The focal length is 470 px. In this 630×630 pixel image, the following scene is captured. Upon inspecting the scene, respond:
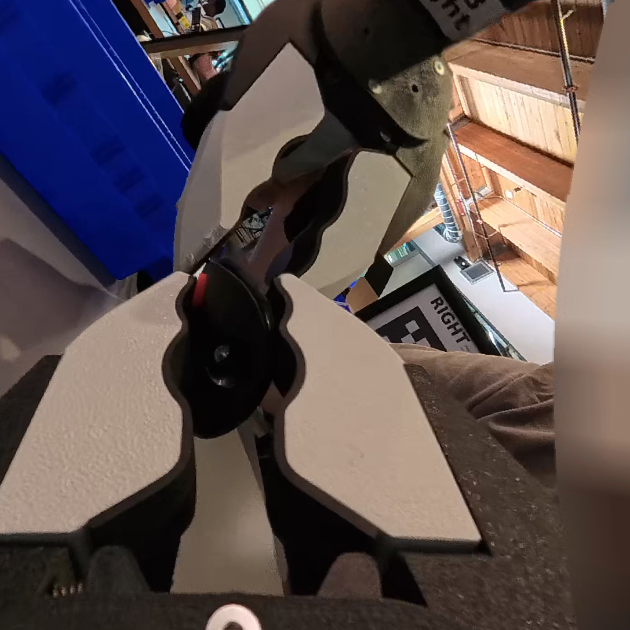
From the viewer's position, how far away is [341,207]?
17.2 cm

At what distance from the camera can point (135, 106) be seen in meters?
0.282

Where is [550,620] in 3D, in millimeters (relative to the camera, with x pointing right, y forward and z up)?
(27, 61, -36)

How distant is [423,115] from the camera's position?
0.648 ft

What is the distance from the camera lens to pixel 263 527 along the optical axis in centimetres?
38.6

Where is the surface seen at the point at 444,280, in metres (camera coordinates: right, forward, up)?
(0.220, 0.901, 0.066)

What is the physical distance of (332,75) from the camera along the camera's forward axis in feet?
0.585

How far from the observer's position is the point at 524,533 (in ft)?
0.231

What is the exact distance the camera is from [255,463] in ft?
1.450

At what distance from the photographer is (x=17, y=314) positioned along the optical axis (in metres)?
0.224

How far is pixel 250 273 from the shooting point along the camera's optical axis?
4.29 inches
